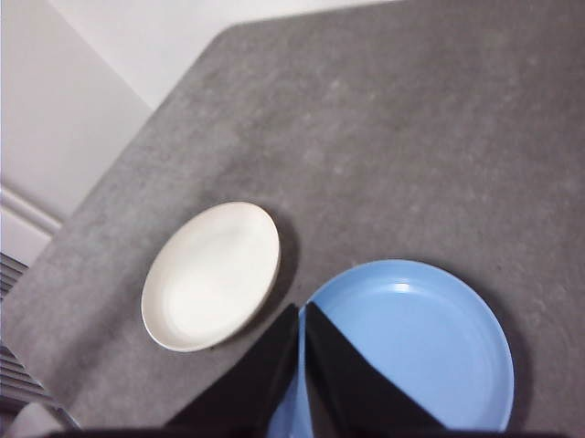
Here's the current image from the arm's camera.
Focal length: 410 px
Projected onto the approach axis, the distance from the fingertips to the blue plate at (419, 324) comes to 8 inches.
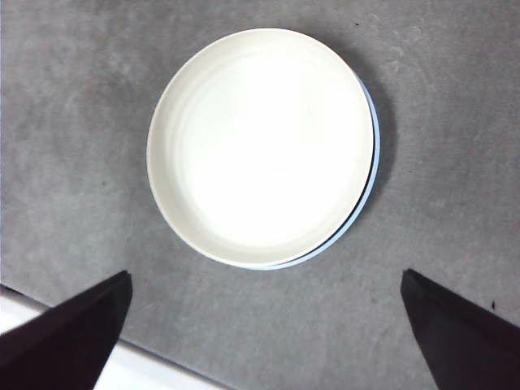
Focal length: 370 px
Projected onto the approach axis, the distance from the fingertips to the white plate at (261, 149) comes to 9 inches.
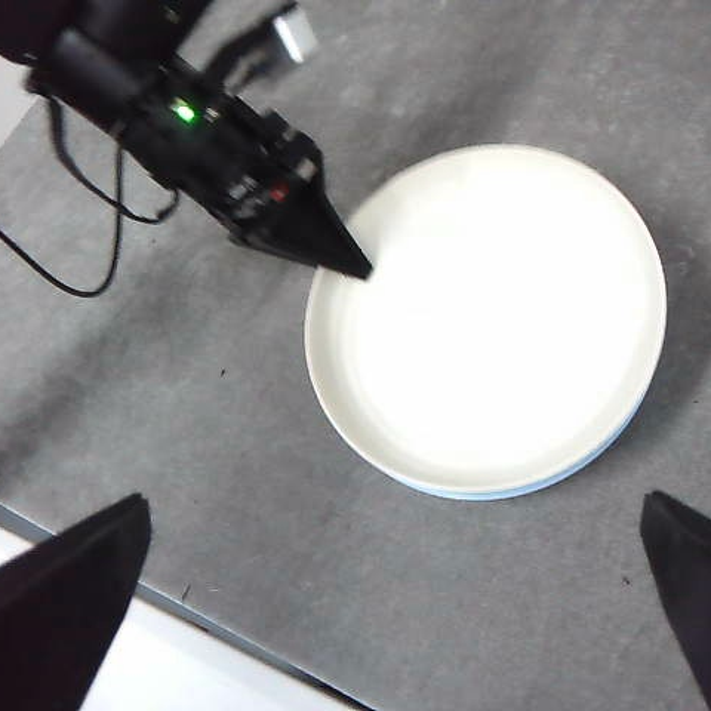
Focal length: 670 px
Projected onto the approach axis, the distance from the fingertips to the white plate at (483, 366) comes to 11 inches.
